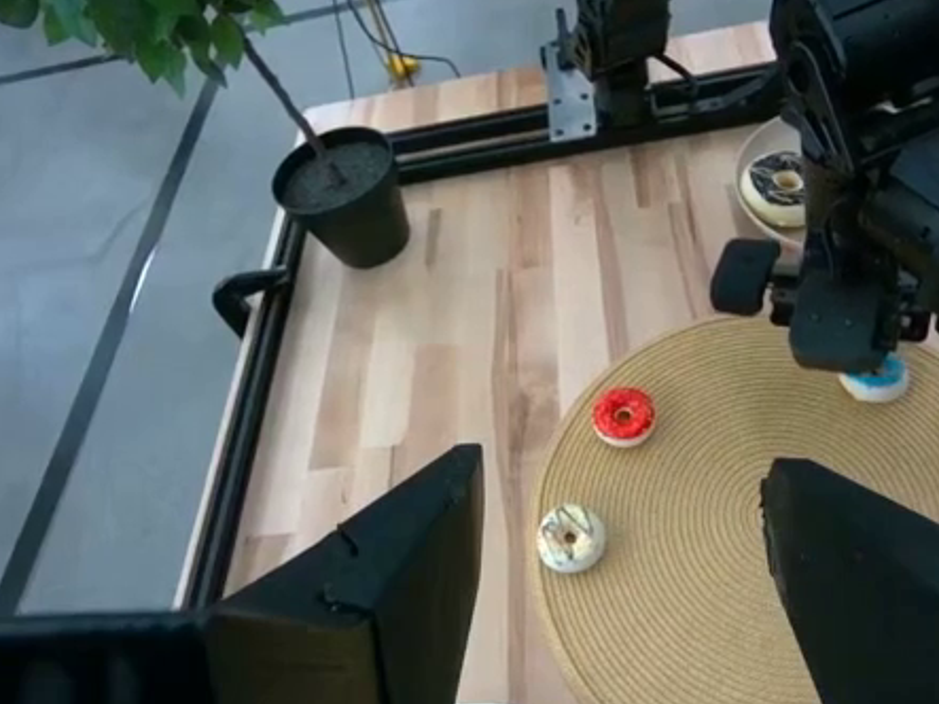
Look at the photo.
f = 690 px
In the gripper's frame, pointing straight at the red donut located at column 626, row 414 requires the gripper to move down.
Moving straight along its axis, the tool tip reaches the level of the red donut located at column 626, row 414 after 396mm.
